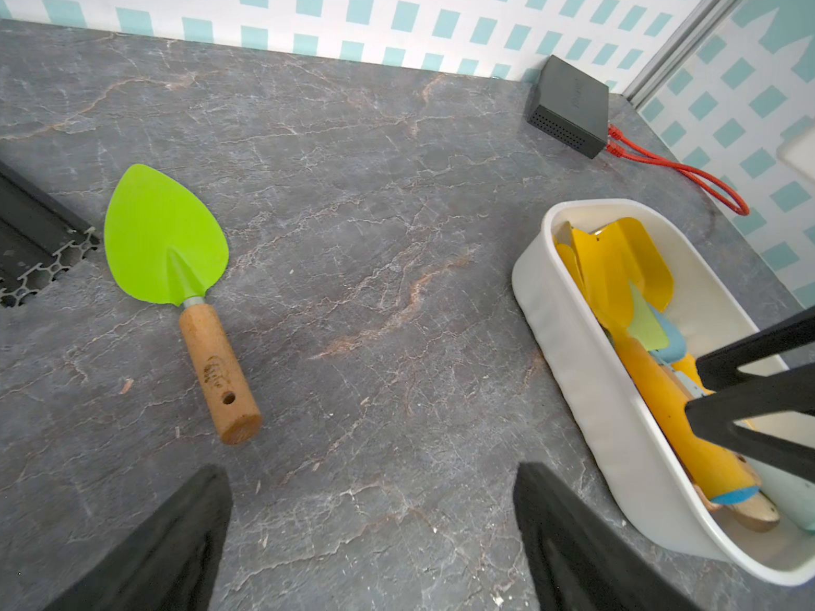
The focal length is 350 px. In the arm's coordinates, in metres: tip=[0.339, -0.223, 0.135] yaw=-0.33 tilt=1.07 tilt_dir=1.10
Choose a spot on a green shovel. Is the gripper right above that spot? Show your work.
Green shovel: at (165, 239)
Going straight down, the gripper lands at: (310, 509)
Gap right in the picture ≈ -0.117 m
Gap up in the picture ≈ 0.150 m
Picture right, in the arm's axes = (cos(yaw), sin(yaw)) = (cos(-0.33), sin(-0.33)) = (0.946, -0.324)
Picture up, in the arm's axes = (-sin(yaw), cos(yaw)) = (0.324, 0.946)
Move = gap right · picture right + gap up · picture up = -0.117 · (0.946, -0.324) + 0.150 · (0.324, 0.946) = (-0.062, 0.180) m
New position = tip + move = (0.339, -0.223) + (-0.062, 0.180) = (0.277, -0.043) m
Distance to move = √((-0.062)² + 0.180²) = 0.190 m
Lined up (within 0.02 m)? 0.190 ≥ 0.02, so no
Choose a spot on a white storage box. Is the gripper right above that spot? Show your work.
White storage box: at (566, 331)
Going straight down, the gripper lands at: (310, 509)
Gap right in the picture ≈ 0.175 m
Gap up in the picture ≈ 0.107 m
Picture right, in the arm's axes = (cos(yaw), sin(yaw)) = (cos(-0.33), sin(-0.33)) = (0.946, -0.324)
Picture up, in the arm's axes = (-sin(yaw), cos(yaw)) = (0.324, 0.946)
Move = gap right · picture right + gap up · picture up = 0.175 · (0.946, -0.324) + 0.107 · (0.324, 0.946) = (0.200, 0.045) m
New position = tip + move = (0.339, -0.223) + (0.200, 0.045) = (0.539, -0.178) m
Distance to move = √(0.200² + 0.045²) = 0.205 m
Lined up (within 0.02 m)? 0.205 ≥ 0.02, so no
